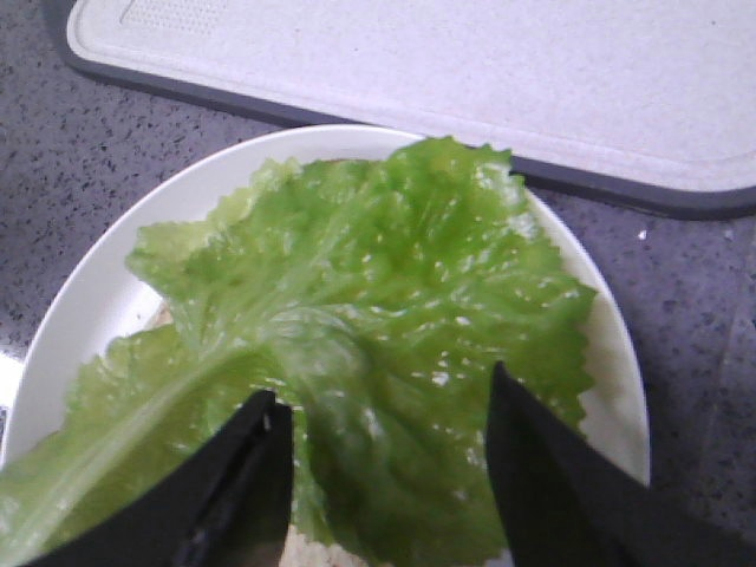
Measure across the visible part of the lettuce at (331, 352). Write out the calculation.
Real size ≈ 13.3 cm
Edges: (105, 352), (585, 352)
Apparent size = 585 - 105 = 480 px
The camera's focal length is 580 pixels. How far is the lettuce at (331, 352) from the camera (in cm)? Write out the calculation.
Distance from the camera = focal length × real size / apparent size = 580 × 13.3 / 480 = 16.1 cm
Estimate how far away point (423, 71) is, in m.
0.215
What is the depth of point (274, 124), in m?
0.229
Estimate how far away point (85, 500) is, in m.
0.149
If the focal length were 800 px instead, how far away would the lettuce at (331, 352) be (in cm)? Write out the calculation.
Distance from the camera = focal length × real size / apparent size = 800 × 13.3 / 480 = 22.2 cm
